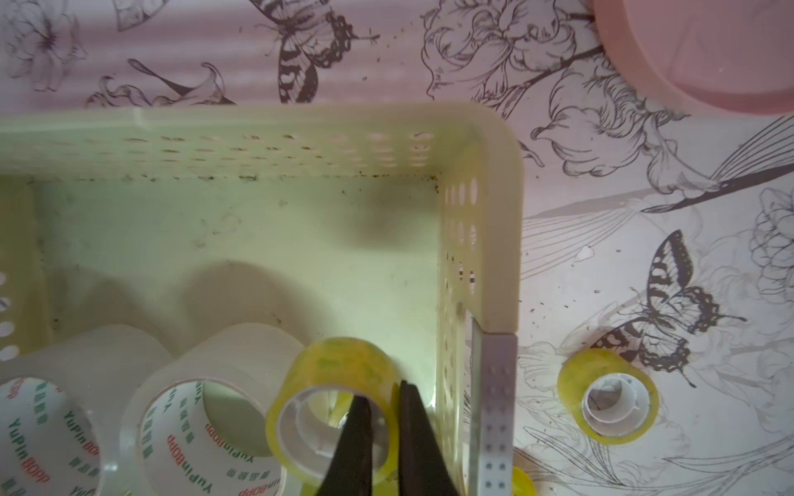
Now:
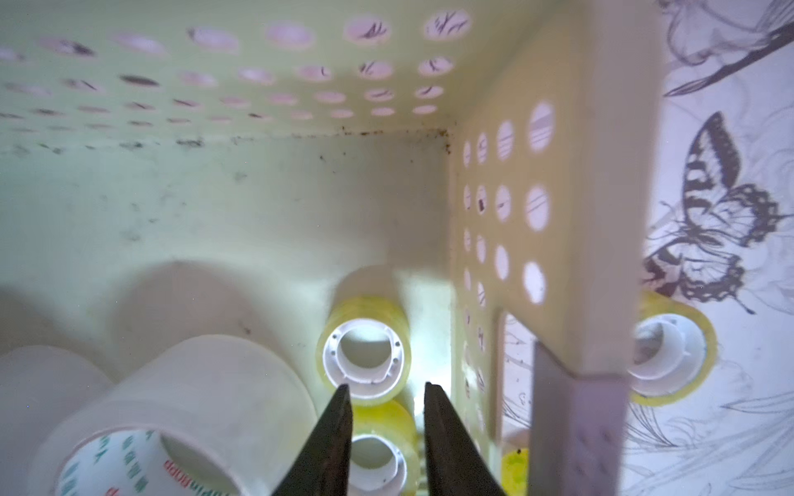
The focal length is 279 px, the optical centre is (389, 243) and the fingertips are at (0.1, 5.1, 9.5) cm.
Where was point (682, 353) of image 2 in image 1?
[633, 406]
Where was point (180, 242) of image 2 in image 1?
[234, 249]
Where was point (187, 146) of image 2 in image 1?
[246, 180]
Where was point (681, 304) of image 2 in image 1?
[635, 368]
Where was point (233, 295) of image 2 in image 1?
[270, 290]
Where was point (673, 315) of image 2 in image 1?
[628, 375]
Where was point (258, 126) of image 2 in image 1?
[299, 169]
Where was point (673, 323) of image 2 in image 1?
[629, 382]
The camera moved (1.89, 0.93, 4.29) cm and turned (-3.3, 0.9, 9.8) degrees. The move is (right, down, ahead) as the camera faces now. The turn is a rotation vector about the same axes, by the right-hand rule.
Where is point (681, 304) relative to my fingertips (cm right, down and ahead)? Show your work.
Same point in image 1: (635, 368)
Lens distortion: small
With the camera's turn undone = (635, 368) rotated by (3.3, -0.9, -9.8) degrees = (638, 306)
Parallax in x = 638 - 681 = -43 px
Pixels from centre = 638 - 389 = 249 px
Depth = (focal length * move right - pixels from centre * move ahead) / parallax = (279 * 1.89 - 249 * 4.29) / (-43) = (527.31 - 1068.21) / (-43) = -540.9 / (-43) = 12.6 cm
Right of the camera ≈ 13.2 cm
Down from the camera ≈ 2.6 cm
Offset = (right, down, depth) - fingertips = (13.2, 2.6, 12.6) - (0.1, 5.1, 9.5) = (13.1, -2.5, 3.1) cm
If I closed now, would that point be between the fingertips? no
